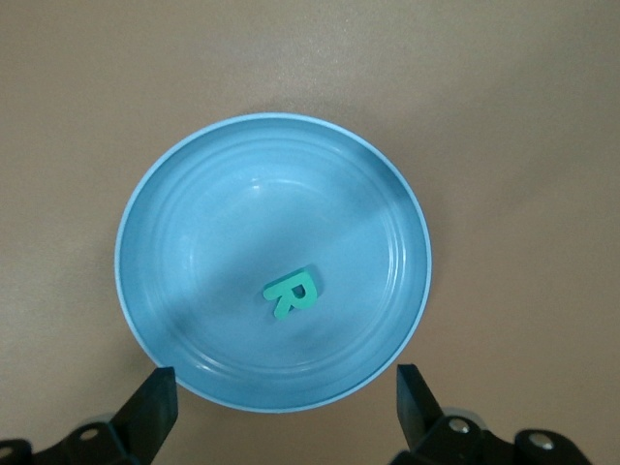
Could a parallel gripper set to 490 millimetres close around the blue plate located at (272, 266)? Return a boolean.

True

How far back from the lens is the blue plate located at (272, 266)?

Roughly 25.6 centimetres

